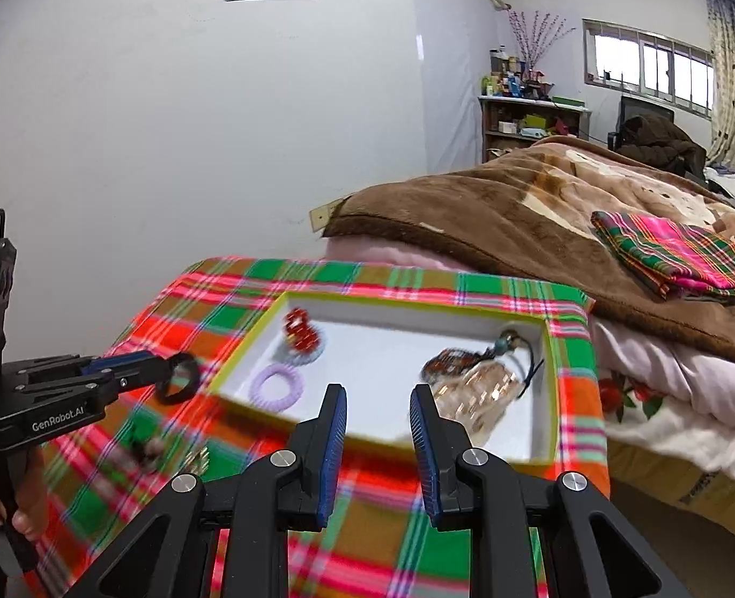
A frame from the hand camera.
**Question:** For the log: distance between the teal bead at pixel x=501, y=346 and point x=479, y=294?
**Answer:** 0.09 meters

**Question:** Quick one: point x=303, y=97 nearer the lens than the teal bead at pixel x=501, y=346? Write 1 for yes and 0 for no.
**Answer:** 0

**Question:** Judging by depth only, is point x=444, y=106 nearer to the viewer than point x=491, y=232? Write 1 for yes and 0 for no.
**Answer:** 0

**Question:** Give me the range from the camera to point x=288, y=262.
**Answer:** 0.49 meters

**Question:** In this picture, how far from the camera is point x=479, y=294?
**Answer:** 0.37 meters

**Question:** Estimate the camera's range to point x=164, y=363.
**Answer:** 0.19 meters

**Question:** does the camera sit more than 0.3 meters from point x=558, y=206
Write 1 for yes and 0 for no.
**Answer:** 1

**Question:** Q: distance between point x=491, y=232 and point x=558, y=206?
**Answer:** 0.26 meters

